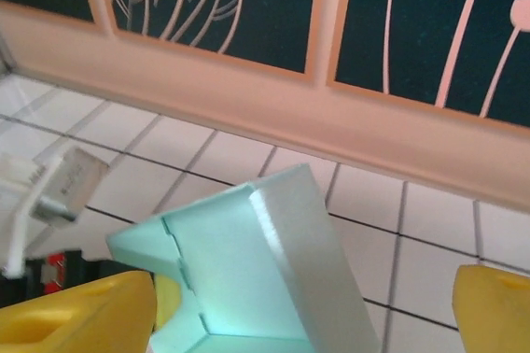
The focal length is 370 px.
The grey-white block at (66, 185), left of the hand or right of it? Left
The grey-white block at (66, 185): how far in front of the fingers, along the direction the hand points, in cm? Roughly is fine. Roughly 11 cm
